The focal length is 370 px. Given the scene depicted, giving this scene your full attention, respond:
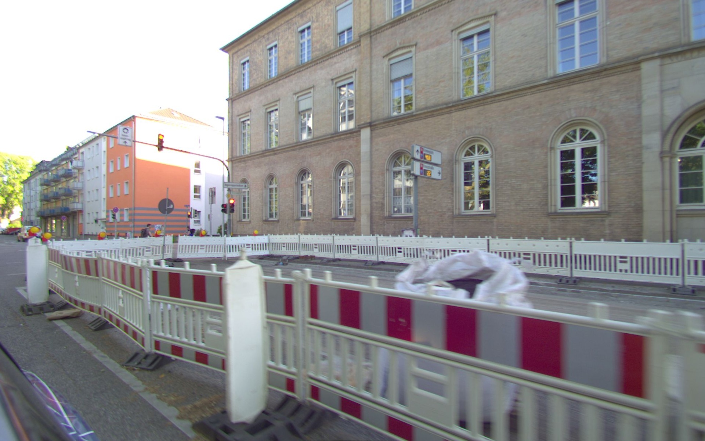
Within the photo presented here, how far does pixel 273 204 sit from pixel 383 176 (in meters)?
8.99

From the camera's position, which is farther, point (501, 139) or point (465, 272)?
point (501, 139)

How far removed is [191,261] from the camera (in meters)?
16.3

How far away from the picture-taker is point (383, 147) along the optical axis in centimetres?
1614

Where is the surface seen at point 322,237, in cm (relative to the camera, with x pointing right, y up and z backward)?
(-106, -77, -1567)

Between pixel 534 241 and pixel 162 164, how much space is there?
37.7 m

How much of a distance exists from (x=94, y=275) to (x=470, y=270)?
1007 centimetres

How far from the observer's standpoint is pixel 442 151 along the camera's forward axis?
14.2m

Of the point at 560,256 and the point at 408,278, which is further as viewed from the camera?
the point at 408,278

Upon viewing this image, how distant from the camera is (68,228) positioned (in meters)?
57.0

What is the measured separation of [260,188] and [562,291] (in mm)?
18044

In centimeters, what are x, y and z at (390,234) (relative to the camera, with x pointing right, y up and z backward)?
(187, -65, -1584)

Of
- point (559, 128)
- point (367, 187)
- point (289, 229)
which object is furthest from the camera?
point (289, 229)

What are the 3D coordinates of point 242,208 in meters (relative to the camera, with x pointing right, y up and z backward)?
(-7.05, 0.72, -24.77)

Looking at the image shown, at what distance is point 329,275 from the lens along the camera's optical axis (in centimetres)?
1223

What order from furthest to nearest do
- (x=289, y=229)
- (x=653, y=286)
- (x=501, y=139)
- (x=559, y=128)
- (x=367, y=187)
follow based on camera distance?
1. (x=289, y=229)
2. (x=367, y=187)
3. (x=501, y=139)
4. (x=559, y=128)
5. (x=653, y=286)

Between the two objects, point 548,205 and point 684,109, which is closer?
point 684,109

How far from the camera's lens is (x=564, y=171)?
11.6 m

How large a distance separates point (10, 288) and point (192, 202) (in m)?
32.6

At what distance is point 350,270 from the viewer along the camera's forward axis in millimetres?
13517

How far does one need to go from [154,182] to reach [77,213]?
22712mm

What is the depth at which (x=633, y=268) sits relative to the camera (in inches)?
341

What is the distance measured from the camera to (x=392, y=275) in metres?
12.2
